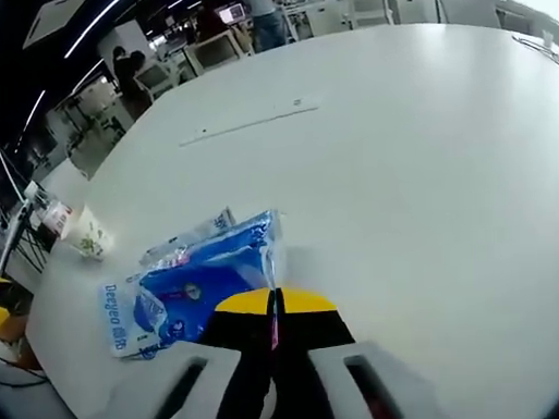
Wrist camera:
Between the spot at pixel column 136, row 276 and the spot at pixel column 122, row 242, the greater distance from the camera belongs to the spot at pixel column 122, row 242.
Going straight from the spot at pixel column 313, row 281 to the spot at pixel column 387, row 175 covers 13.3cm.
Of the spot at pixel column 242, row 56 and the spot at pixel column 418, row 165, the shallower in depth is the spot at pixel column 418, row 165.
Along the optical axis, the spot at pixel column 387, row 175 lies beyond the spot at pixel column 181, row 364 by 17.5cm.
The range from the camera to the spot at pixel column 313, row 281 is 18.6cm.
